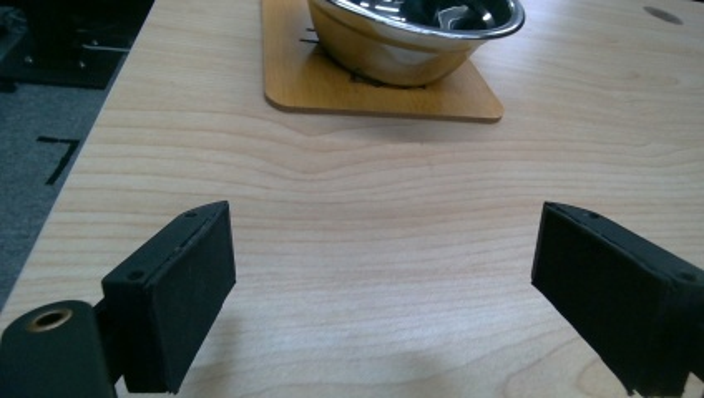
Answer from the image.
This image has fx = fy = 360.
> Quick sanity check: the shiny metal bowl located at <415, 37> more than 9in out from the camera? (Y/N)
N
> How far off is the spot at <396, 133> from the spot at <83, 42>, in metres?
Close to 1.484m.
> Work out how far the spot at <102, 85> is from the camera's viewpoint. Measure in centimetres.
It's about 111.4cm away.
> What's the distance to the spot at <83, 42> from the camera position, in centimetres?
I'd estimate 122.0cm.
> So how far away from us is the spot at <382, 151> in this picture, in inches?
Maybe 6.9in.
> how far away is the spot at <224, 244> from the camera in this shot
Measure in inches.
Maybe 3.5in.
